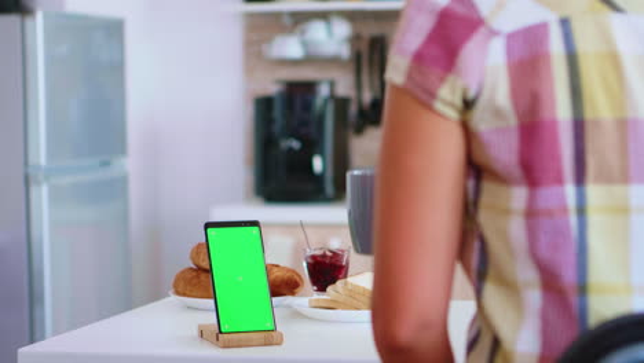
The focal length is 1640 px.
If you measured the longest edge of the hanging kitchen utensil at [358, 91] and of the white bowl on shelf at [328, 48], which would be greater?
The hanging kitchen utensil
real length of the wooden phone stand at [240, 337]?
Approximately 0.12 meters
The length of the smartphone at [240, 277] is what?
Approximately 0.16 meters
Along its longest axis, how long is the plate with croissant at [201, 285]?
Approximately 0.21 meters
